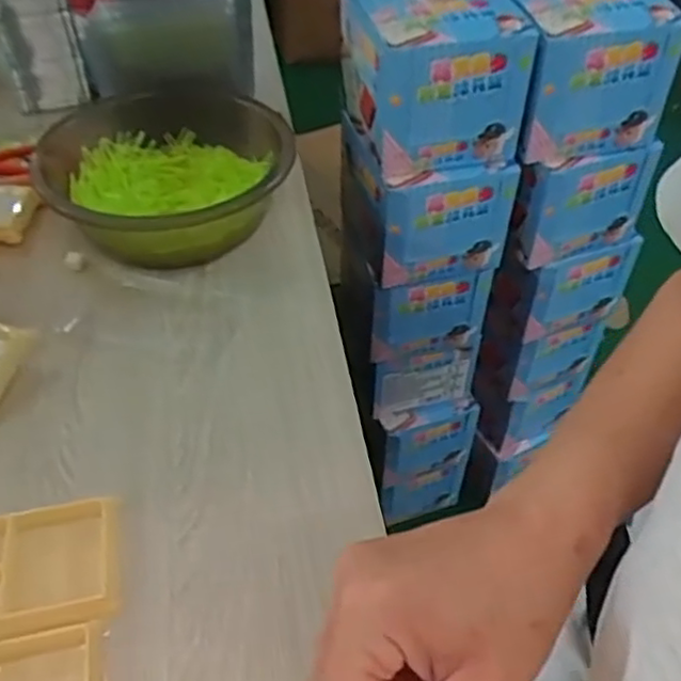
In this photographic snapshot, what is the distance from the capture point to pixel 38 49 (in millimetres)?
885

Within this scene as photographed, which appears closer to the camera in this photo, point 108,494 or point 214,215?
point 108,494

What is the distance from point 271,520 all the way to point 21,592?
0.150 m

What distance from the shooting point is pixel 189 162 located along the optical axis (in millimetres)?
709

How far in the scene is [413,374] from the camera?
0.951m

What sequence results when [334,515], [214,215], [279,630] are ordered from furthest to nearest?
[214,215]
[334,515]
[279,630]

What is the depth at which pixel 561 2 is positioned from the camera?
2.349 ft

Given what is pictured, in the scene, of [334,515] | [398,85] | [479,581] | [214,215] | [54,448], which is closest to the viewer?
[479,581]

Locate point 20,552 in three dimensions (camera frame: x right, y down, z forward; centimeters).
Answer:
(-19.4, 12.9, 43.4)

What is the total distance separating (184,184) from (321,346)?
0.833ft

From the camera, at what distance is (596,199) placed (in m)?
0.802

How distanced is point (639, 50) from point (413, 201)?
262mm

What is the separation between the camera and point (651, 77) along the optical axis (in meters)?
0.717

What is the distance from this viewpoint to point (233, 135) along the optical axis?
76.9 cm

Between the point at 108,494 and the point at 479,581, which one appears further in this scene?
the point at 108,494

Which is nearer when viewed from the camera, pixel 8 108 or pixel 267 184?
pixel 267 184

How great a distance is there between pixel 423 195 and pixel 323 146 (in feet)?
2.336

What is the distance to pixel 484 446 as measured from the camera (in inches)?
44.32

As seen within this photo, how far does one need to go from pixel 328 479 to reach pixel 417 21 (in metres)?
0.449

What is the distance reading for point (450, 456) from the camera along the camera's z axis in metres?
1.077

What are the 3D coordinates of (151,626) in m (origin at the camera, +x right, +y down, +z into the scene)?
(-0.108, 0.162, 0.404)

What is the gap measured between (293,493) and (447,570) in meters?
0.226

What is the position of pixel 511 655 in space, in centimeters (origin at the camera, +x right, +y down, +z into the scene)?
(5.8, 10.6, 24.1)
